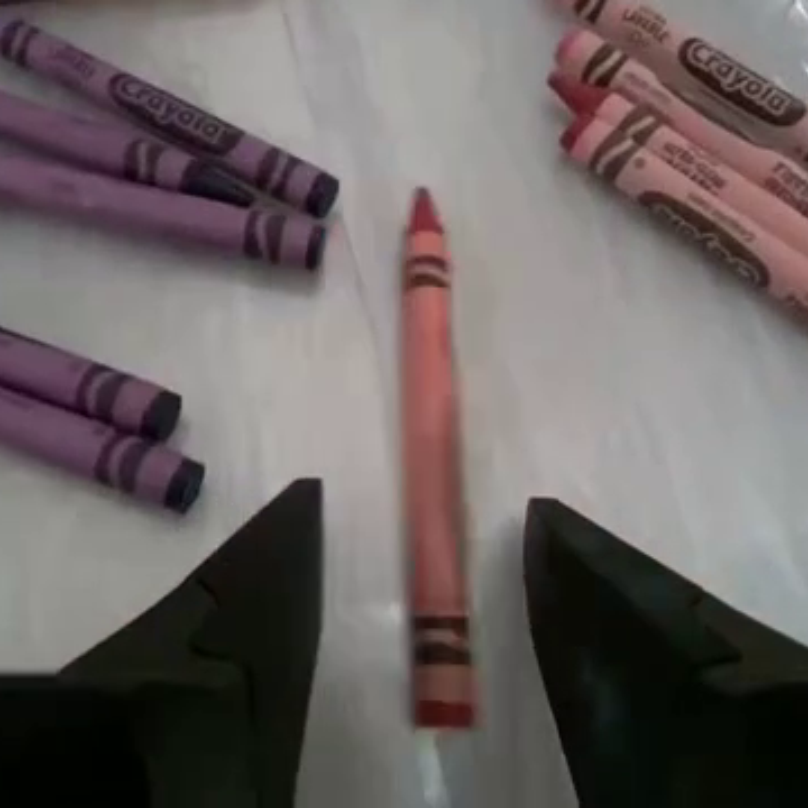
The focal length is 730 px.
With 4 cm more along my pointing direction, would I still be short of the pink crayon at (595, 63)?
Yes.
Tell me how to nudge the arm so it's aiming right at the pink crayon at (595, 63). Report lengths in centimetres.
3.8 cm to the right and 6.9 cm up to line up with the pink crayon at (595, 63).
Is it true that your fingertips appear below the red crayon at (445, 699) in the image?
No.
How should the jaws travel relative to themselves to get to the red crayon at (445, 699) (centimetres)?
0.3 cm to the right, 1.8 cm down and 1.5 cm back in the hand's frame.
